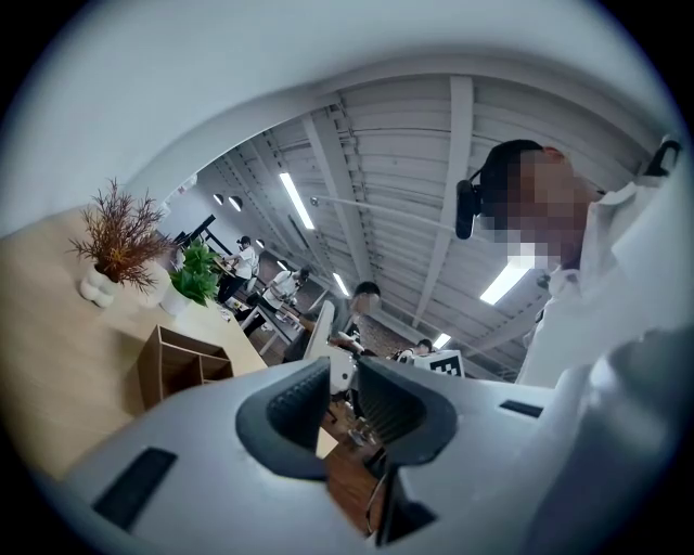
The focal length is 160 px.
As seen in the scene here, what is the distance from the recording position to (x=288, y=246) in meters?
4.848

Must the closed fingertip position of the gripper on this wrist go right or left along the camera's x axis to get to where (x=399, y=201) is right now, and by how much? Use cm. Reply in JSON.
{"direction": "right", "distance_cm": 74.5}

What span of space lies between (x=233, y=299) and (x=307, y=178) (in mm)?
3234

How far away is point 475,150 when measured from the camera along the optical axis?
1076mm

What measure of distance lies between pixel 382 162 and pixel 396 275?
2.497 meters

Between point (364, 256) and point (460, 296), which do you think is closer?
point (460, 296)

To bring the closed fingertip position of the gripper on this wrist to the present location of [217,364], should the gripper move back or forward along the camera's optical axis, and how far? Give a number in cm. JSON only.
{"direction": "forward", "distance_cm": 20.8}

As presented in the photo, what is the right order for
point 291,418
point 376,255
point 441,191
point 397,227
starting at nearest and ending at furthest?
point 291,418 < point 441,191 < point 397,227 < point 376,255

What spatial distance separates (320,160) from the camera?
6.355 feet

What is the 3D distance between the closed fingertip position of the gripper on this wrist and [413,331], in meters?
5.184

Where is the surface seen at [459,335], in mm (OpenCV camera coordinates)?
(3001, 1557, 3746)

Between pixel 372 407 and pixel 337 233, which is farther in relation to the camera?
pixel 337 233

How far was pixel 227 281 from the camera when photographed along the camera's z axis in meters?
2.830

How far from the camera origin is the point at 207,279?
50.7 centimetres

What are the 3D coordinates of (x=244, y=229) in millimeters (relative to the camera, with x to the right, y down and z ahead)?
(-3251, -1534, 4636)

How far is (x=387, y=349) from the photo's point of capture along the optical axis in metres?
4.402

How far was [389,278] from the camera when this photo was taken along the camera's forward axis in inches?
157.15

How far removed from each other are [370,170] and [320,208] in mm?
1656

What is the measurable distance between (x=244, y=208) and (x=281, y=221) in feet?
4.222

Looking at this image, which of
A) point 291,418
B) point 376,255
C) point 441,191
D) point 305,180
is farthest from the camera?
point 376,255

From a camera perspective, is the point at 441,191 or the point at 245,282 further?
the point at 245,282

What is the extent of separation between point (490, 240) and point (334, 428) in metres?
3.396

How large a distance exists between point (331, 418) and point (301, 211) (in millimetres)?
3535

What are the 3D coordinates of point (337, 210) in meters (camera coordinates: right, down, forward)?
(-0.148, -1.115, 2.630)

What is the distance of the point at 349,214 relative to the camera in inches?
106.00

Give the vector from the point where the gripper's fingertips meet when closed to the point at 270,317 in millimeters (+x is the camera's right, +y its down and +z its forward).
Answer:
(-978, 456, 1846)

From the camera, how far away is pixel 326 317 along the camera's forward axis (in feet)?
0.814
